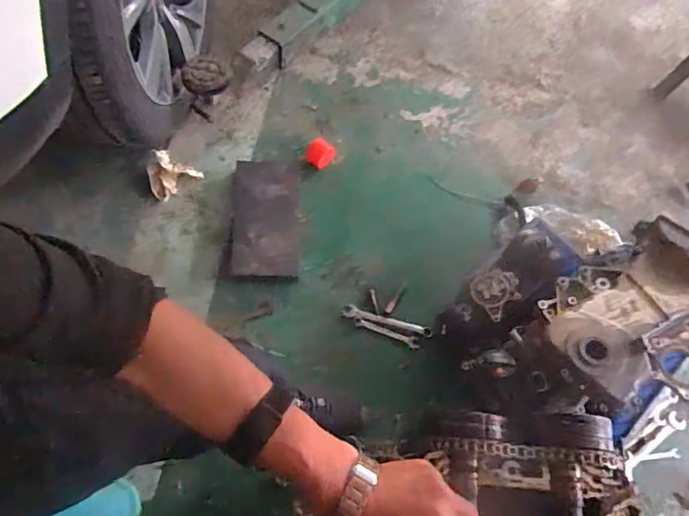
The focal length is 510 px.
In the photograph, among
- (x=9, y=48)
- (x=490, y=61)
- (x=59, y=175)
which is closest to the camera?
(x=9, y=48)

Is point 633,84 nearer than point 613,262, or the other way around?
point 613,262

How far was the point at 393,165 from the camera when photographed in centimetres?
133.7

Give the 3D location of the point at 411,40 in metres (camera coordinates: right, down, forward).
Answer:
(0.205, -0.661, 1.547)

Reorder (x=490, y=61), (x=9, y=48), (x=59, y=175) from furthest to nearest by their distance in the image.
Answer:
(x=490, y=61) > (x=59, y=175) > (x=9, y=48)

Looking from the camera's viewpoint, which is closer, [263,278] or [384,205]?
[263,278]

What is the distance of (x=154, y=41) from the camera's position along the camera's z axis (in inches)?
45.31

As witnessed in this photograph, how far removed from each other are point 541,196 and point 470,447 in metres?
1.02

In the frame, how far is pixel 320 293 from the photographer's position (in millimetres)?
1153

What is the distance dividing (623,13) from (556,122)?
0.58m

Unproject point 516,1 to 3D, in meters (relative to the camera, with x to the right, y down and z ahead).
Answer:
(0.573, -0.852, 1.694)

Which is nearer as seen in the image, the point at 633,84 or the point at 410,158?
the point at 410,158

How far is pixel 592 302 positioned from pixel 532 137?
0.62 meters

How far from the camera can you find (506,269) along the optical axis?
1063 millimetres

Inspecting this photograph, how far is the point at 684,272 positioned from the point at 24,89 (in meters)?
1.41

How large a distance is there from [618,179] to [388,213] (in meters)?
0.65

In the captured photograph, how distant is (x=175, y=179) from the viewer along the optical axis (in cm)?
123.9

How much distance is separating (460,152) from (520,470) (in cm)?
101.6

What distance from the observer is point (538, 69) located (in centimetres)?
152.7

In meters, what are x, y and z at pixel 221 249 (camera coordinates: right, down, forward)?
(-0.287, -0.021, 1.189)

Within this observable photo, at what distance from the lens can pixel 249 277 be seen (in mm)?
1156

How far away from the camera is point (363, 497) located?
394 millimetres

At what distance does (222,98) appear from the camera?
126.2 centimetres
